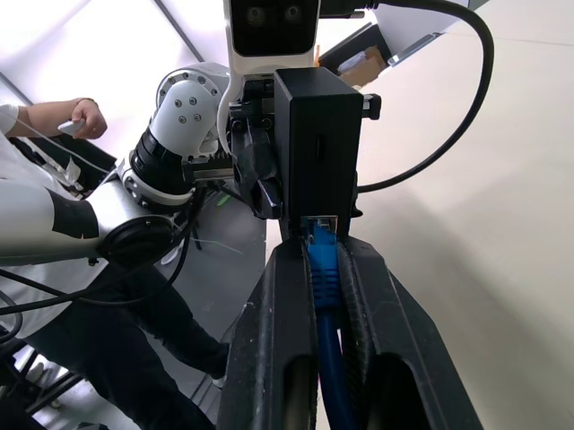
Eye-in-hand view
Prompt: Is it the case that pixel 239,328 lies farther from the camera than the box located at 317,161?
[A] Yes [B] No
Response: [B] No

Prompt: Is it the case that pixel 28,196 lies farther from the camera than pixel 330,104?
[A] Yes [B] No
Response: [A] Yes

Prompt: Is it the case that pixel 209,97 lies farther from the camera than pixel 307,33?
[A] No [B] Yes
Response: [B] Yes

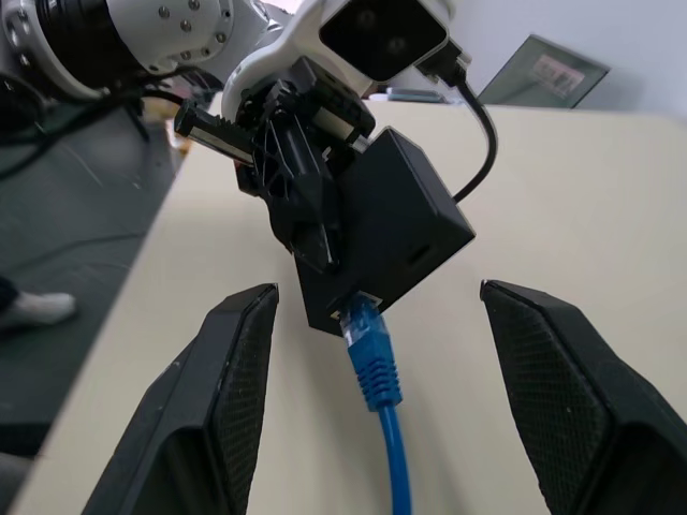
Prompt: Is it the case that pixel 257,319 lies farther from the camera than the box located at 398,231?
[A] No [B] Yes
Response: [A] No

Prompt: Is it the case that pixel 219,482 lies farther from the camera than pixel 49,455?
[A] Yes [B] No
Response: [B] No

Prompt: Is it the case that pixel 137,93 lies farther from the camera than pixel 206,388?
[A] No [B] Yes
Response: [B] Yes

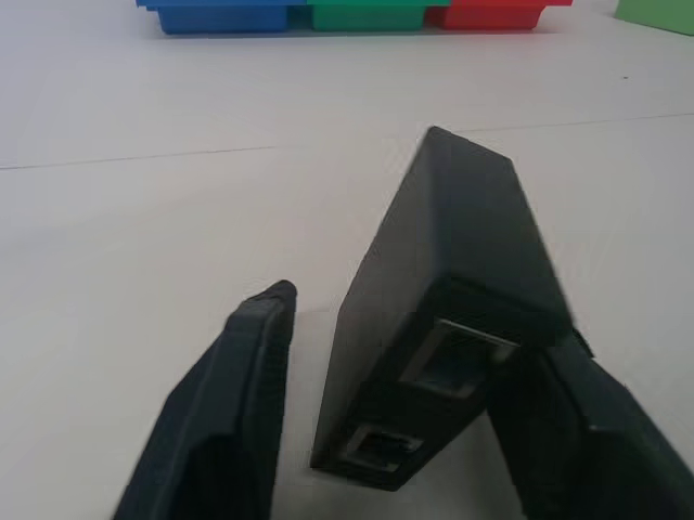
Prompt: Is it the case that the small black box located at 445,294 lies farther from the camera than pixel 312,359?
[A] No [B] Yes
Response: [A] No

